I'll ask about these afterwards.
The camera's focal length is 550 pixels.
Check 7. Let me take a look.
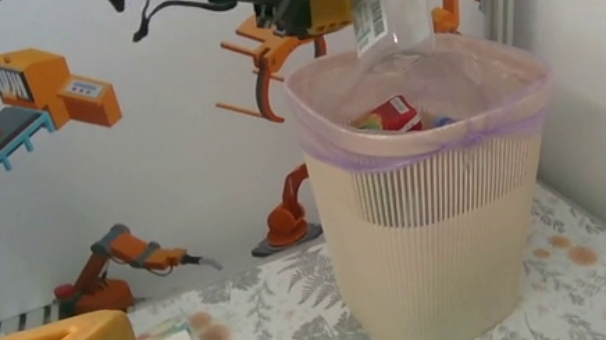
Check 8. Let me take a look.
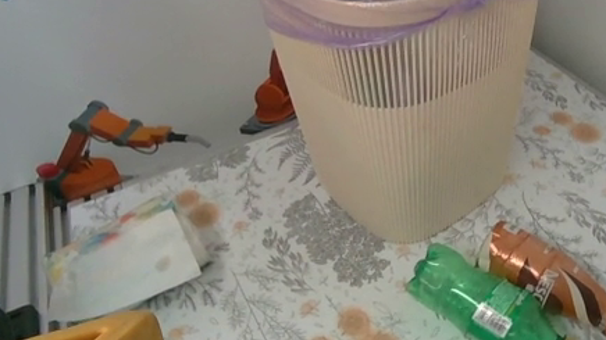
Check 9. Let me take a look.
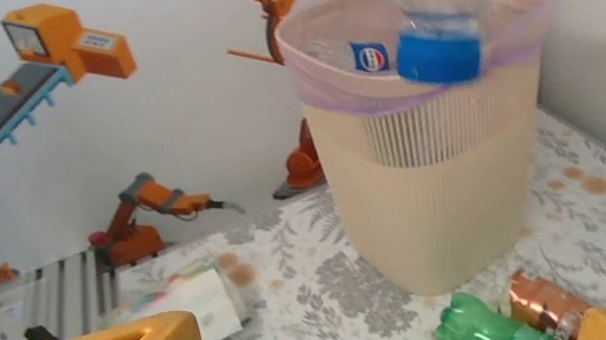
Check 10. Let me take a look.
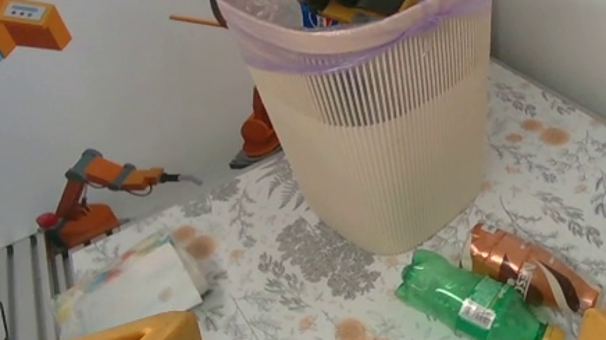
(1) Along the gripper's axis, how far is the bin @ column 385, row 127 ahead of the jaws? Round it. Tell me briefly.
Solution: About 0.40 meters along the axis.
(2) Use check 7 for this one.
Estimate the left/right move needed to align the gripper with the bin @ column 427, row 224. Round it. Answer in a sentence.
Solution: My estimate is 0.04 meters right.
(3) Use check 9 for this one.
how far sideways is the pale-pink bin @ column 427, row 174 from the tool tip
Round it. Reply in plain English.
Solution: 0.04 meters right to line up with the pale-pink bin @ column 427, row 174.
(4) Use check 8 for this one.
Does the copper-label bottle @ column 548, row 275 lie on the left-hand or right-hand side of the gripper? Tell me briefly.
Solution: Right, as far as I can tell.
